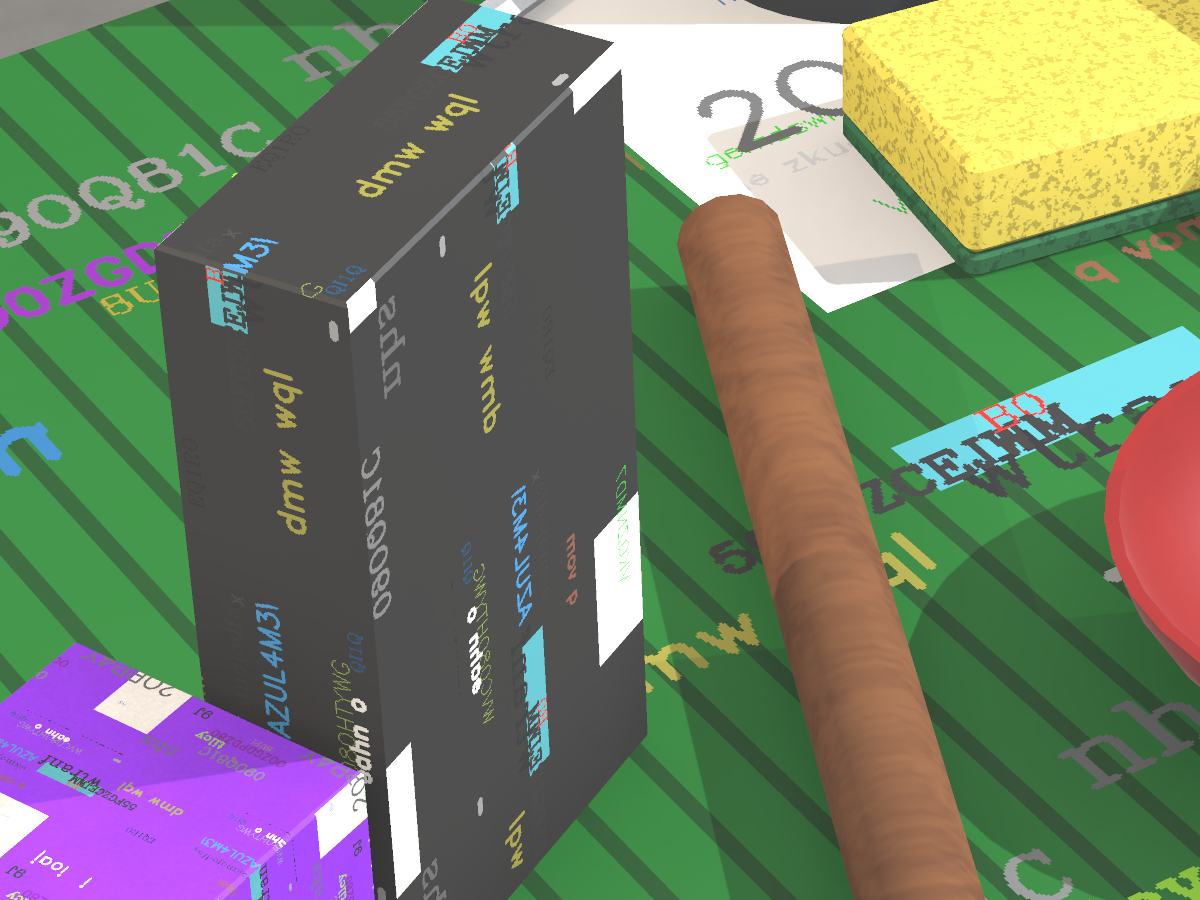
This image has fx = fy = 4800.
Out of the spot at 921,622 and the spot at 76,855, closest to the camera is the spot at 76,855.
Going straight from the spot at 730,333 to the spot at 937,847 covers 17.8 centimeters.
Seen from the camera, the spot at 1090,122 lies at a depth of 111.3 centimeters.
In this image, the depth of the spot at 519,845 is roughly 95.0 centimeters.
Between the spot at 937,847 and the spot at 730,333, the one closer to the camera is the spot at 937,847.
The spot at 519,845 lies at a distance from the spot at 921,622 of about 11.6 centimeters.
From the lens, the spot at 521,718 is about 93.4 centimeters away.
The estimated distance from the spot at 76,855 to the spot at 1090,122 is 35.7 centimeters.
